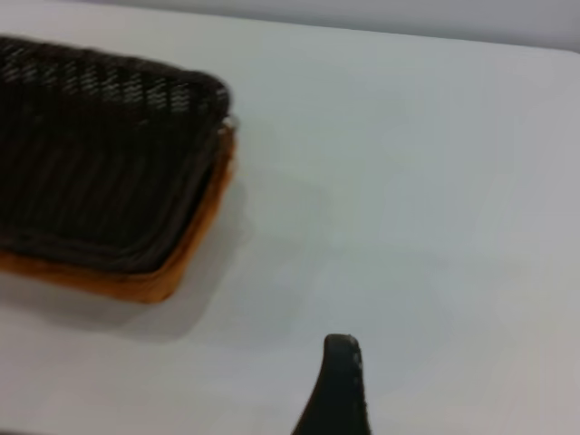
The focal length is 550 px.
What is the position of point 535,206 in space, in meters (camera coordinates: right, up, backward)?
(0.264, 0.017, -0.588)

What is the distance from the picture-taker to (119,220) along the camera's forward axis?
22.36 inches

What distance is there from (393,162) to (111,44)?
407mm

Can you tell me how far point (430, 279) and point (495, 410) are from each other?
130 mm

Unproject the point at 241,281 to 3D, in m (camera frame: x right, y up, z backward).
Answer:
(-0.043, -0.058, -0.541)

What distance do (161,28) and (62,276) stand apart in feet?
1.360

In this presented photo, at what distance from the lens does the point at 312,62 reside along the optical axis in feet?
2.348

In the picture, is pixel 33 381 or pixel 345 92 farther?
pixel 345 92

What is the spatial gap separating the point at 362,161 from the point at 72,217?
1.044 ft

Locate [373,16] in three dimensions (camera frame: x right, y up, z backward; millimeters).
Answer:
(121, 281, -758)

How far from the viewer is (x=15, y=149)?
61.9 cm

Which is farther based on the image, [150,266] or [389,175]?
[389,175]

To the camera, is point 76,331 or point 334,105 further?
point 334,105

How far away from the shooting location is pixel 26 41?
0.570 meters

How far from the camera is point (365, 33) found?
0.750 m

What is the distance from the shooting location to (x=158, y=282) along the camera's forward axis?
0.475 meters

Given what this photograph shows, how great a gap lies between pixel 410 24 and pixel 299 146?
0.269m

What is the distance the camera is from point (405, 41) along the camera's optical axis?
74.1 centimetres

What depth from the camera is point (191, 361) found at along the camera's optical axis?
1.632ft

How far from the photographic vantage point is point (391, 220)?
1.896ft

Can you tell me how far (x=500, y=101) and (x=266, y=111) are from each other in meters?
0.284
